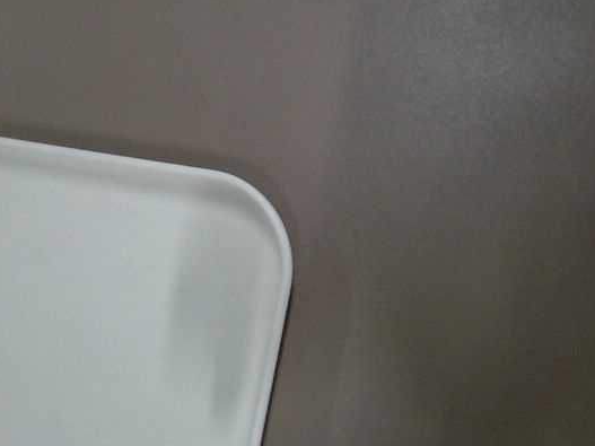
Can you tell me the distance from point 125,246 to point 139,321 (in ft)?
0.099

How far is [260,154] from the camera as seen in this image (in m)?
0.200

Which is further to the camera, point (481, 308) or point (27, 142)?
point (27, 142)

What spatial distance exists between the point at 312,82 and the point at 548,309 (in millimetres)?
115

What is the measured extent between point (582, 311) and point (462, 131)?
0.071m

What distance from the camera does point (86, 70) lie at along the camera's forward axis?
220 millimetres

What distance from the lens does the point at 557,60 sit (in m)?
0.181

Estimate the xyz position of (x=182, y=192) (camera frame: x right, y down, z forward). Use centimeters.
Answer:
(-4.5, -1.2, 20.4)

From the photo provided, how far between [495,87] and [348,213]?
6.7 cm

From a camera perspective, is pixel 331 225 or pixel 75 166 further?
pixel 75 166

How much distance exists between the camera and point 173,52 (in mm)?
212

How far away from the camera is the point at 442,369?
0.179 m

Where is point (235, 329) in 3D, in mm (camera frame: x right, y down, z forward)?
(-23, 40, 195)

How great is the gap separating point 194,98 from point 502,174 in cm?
11.9

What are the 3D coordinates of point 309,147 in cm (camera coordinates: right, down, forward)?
(0.5, -2.8, 19.6)

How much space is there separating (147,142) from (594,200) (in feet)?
0.540

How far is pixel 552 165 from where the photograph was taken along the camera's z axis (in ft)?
0.584

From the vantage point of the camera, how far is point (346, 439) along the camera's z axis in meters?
0.184

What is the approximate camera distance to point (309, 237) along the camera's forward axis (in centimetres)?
19.3

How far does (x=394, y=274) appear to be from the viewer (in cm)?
18.5
